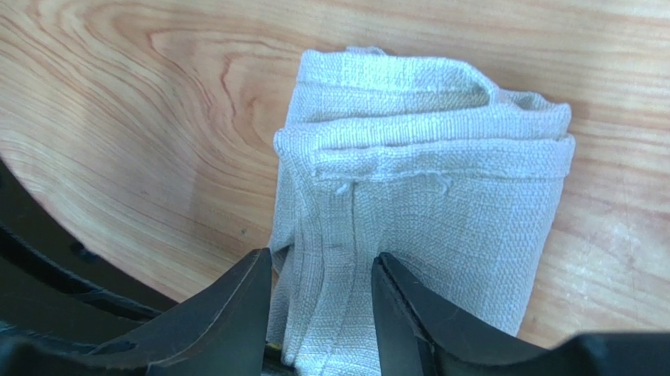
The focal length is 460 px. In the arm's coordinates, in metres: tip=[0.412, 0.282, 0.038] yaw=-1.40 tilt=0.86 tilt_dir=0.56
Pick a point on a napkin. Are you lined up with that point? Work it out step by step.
Napkin: pixel (428, 191)
Where the gripper would land if it went straight down: (321, 262)
Gap right in the image ~ 0.034 m
Gap up in the image ~ 0.024 m
Image right, in the arm's axes = (cos(yaw), sin(yaw)) = (cos(-1.40), sin(-1.40)) = (0.170, -0.985)
Image up, in the arm's axes = (-sin(yaw), cos(yaw)) = (0.985, 0.170)
Move = gap right * image right + gap up * image up = 0.034 * (0.170, -0.985) + 0.024 * (0.985, 0.170) = (0.029, -0.029) m
Target = tip + move = (0.412, 0.282) + (0.029, -0.029) = (0.441, 0.253) m
Distance to move = sqrt(0.029**2 + (-0.029)**2) = 0.041 m
Lined up (within 0.02 m)? 0.041 >= 0.02, so no
